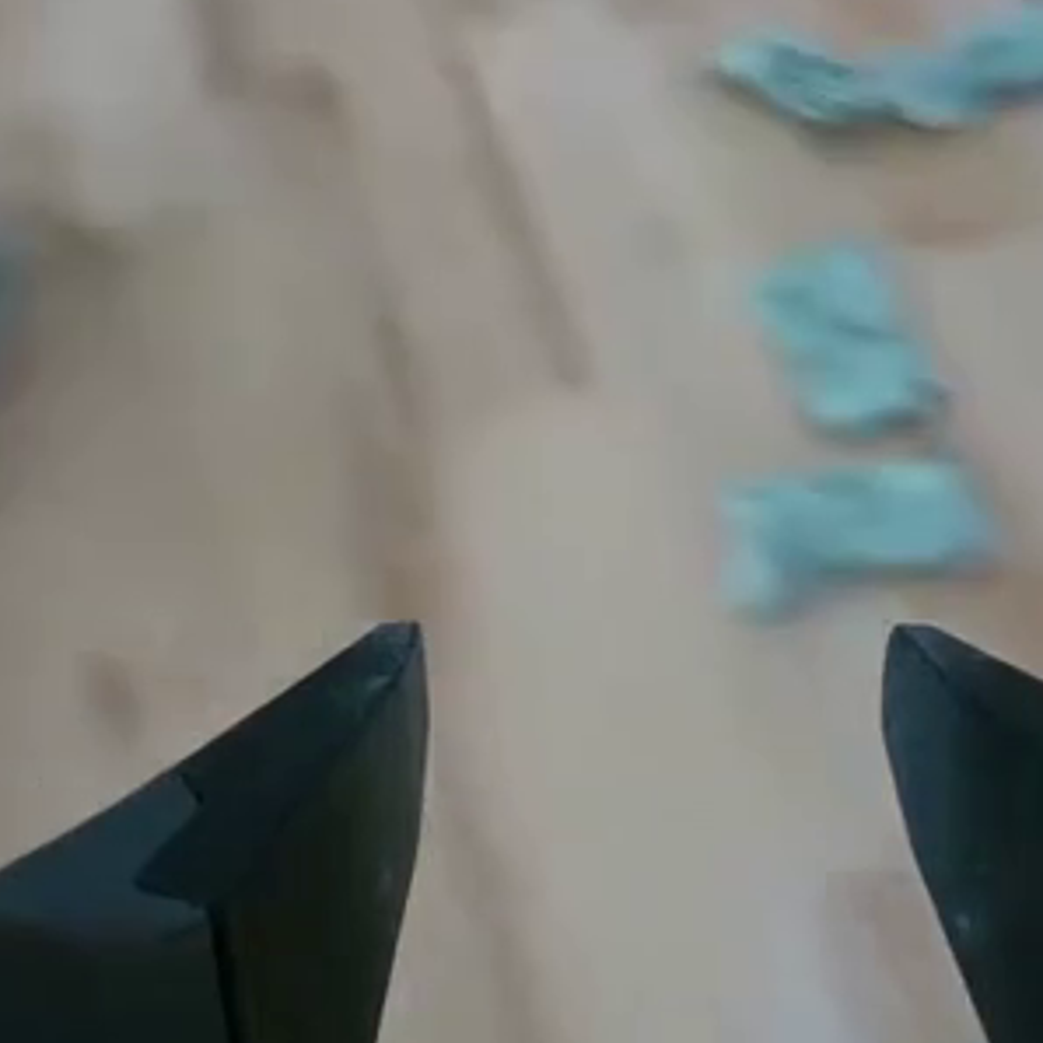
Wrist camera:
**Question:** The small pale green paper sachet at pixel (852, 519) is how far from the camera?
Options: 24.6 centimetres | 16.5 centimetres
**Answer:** 24.6 centimetres

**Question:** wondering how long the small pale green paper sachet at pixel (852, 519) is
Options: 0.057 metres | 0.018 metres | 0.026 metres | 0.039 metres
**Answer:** 0.057 metres

